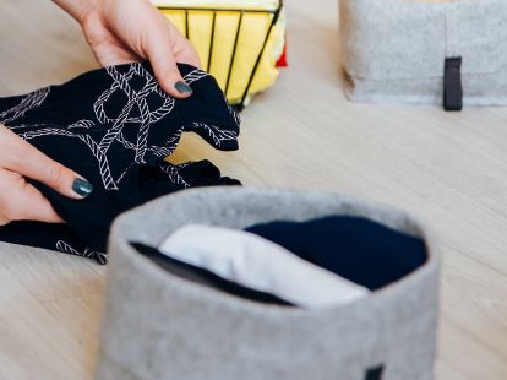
1. How far is the gray felt storage basket @ (x=451, y=50) from me, looking through this camera in m? No need to be exact.
2.3
2. Depth reading at the black folded clothing @ (x=81, y=140) in m? No need to be exact.
2.0
3. What depth would a depth sensor at the camera report for the white folded towel @ (x=260, y=265) in m? No need to be exact.
1.8
4. What's the distance to the wire basket @ (x=232, y=36) from the camera position in m? No need to be exact.
2.3
